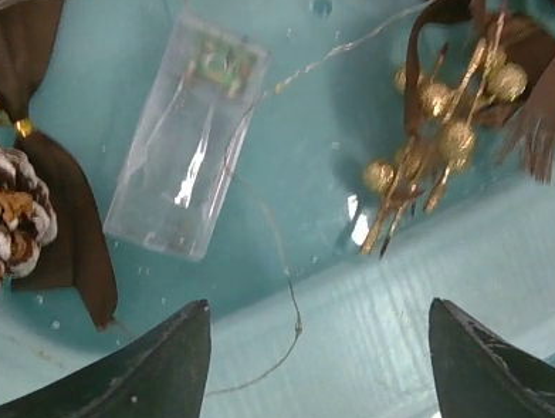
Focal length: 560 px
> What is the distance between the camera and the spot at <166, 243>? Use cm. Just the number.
19.1
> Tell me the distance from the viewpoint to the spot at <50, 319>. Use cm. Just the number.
18.9
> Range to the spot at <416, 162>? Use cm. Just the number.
20.4
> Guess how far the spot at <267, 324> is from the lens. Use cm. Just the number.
20.8
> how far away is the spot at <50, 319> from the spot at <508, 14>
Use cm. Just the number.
20.3
